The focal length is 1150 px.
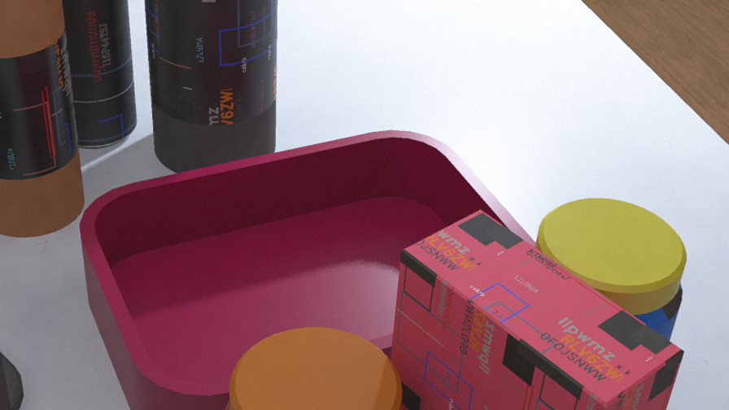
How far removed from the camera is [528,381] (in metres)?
0.368

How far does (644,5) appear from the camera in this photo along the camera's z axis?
2325 millimetres

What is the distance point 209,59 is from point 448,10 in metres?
0.292

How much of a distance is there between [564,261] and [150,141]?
1.218 ft

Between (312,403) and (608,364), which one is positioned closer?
(608,364)

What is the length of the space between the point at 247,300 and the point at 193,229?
59 millimetres

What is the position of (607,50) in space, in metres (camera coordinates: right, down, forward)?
(0.179, -0.114, 0.850)

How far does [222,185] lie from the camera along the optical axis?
63.2 centimetres

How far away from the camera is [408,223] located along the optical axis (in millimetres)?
669

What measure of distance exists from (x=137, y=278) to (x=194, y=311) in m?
0.041

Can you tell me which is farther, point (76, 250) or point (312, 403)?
point (76, 250)

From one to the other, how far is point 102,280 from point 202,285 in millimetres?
76

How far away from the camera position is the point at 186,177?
620 millimetres

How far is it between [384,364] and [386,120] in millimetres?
370

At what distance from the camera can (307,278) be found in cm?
62.5

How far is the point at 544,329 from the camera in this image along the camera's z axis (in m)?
0.368

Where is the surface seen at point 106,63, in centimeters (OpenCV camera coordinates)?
(-15.2, -8.4, 67.9)

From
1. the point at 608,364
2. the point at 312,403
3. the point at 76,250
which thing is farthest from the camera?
the point at 76,250

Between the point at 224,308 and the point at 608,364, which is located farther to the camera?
the point at 224,308

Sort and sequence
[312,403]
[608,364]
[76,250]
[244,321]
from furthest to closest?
[76,250] → [244,321] → [312,403] → [608,364]

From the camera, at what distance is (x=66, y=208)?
0.647 meters

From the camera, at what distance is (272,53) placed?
67.3 centimetres

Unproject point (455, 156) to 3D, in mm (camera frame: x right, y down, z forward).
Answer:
(51, -27, 650)
